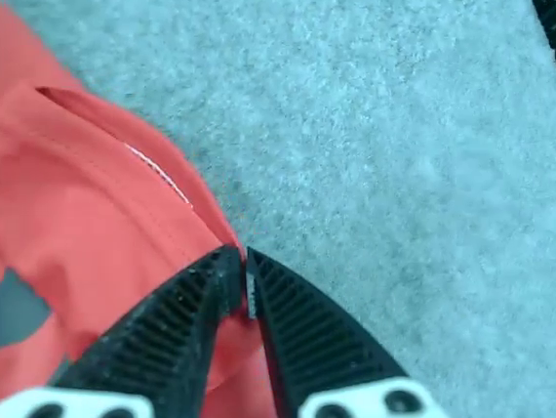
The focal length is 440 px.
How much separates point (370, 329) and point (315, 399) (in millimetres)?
157

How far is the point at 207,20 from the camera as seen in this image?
18.2 centimetres

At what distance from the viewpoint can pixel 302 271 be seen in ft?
0.69

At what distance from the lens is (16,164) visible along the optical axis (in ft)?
0.47

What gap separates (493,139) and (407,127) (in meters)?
0.06

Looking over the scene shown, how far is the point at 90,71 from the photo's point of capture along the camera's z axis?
168 mm

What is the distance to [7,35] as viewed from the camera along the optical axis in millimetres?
140

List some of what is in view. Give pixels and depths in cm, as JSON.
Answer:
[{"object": "collar", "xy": [104, 126], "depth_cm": 14.9}]

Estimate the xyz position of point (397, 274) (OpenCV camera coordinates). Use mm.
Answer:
(61, 34, 229)

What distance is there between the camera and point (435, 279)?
0.24 metres

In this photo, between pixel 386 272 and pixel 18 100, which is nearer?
pixel 18 100

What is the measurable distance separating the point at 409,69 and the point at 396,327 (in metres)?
0.13

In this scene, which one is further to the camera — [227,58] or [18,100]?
[227,58]

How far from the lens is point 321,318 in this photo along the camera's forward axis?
0.336 feet

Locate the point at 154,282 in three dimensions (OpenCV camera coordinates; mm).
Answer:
(-43, 26, 154)

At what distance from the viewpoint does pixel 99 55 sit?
16.8cm

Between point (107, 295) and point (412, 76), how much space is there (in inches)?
6.71

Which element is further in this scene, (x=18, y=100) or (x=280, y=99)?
(x=280, y=99)
